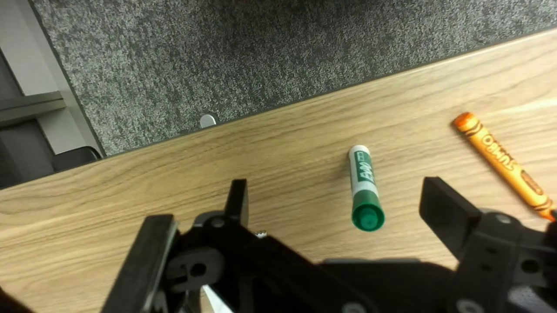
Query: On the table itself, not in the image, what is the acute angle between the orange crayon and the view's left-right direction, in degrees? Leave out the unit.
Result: 45
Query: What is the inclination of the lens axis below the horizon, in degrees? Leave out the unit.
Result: 69
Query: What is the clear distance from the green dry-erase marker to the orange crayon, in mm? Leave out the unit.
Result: 71
